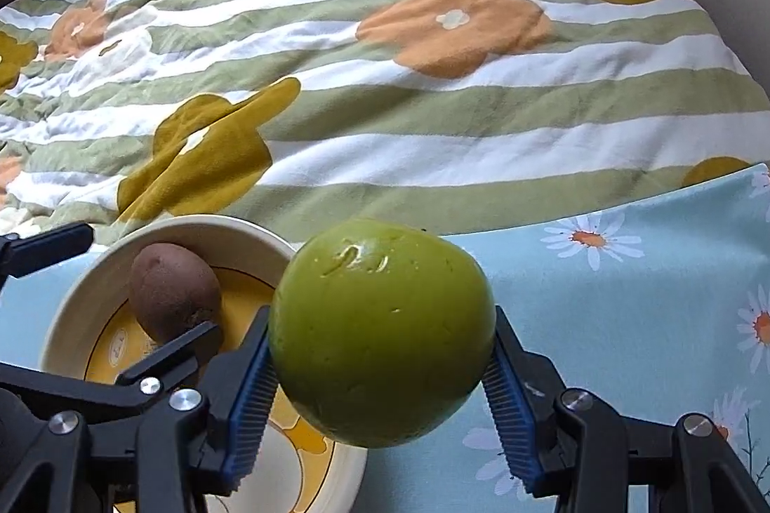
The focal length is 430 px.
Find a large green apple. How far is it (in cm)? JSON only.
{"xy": [382, 312], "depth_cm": 8.3}
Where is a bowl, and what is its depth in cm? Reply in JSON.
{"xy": [288, 509], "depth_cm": 15.9}
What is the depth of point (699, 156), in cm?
39.3
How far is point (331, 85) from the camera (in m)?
0.532
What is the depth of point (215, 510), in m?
0.162
